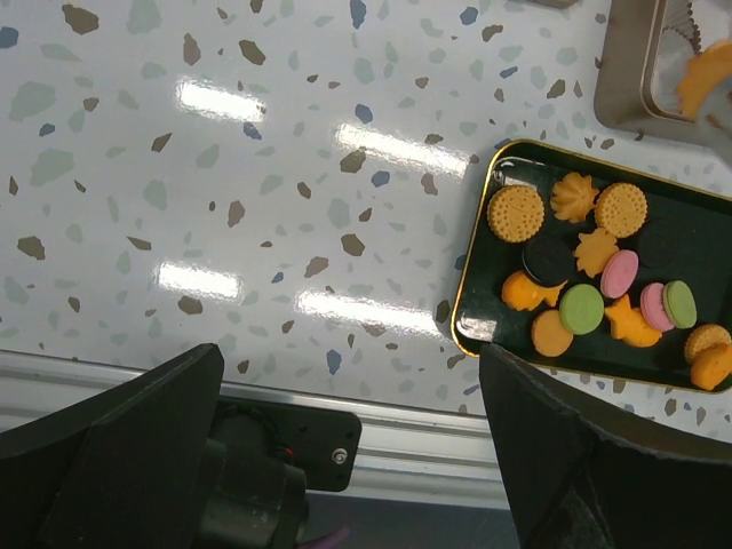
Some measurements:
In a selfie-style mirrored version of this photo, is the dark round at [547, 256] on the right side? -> No.
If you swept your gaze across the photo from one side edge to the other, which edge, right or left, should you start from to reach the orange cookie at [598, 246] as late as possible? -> Left.
